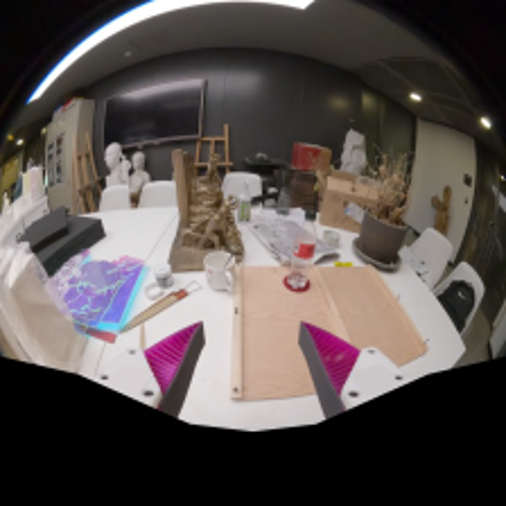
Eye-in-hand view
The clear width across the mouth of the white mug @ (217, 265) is 0.082 m.
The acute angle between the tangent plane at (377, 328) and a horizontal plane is 1 deg.
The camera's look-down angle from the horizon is 33 deg.
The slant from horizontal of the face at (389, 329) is 0 deg.
